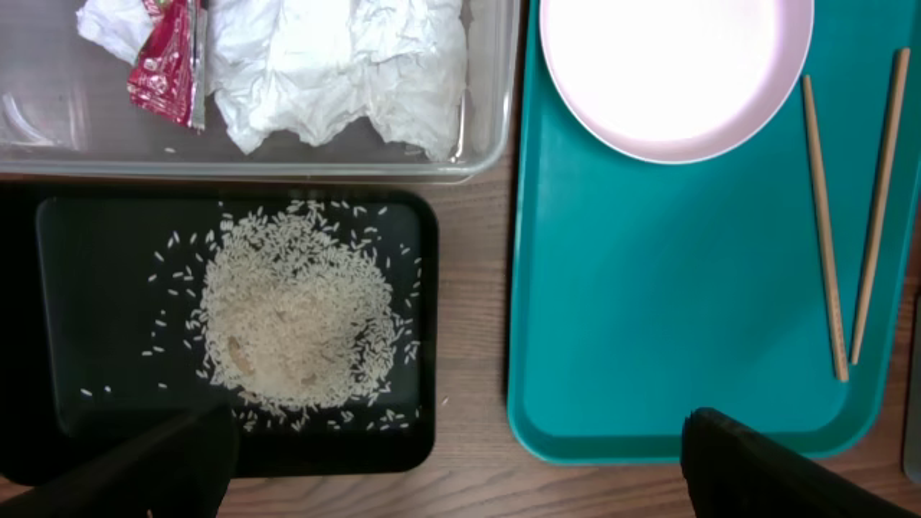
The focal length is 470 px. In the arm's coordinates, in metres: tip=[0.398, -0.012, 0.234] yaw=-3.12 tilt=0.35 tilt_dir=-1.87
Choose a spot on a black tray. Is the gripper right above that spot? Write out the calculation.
Black tray: pixel (104, 223)
Spot straight below the gripper: (422, 265)
Offset right in the picture ≈ -0.208 m
Offset up in the picture ≈ 0.030 m
Picture right, in the arm's axes = (cos(yaw), sin(yaw)) = (cos(-3.12), sin(-3.12)) = (-1.000, -0.022)
Picture up, in the arm's axes = (-sin(yaw), cos(yaw)) = (0.022, -1.000)
Move = offset right × picture right + offset up × picture up = -0.208 × (-1.000, -0.022) + 0.030 × (0.022, -1.000) = (0.209, -0.025) m
New position = tip + move = (0.398, -0.012) + (0.209, -0.025) = (0.607, -0.037) m
Length of the move = √(0.209² + (-0.025)²) = 0.210 m
Lined up (within 0.02 m)? 0.210 ≥ 0.02, so no
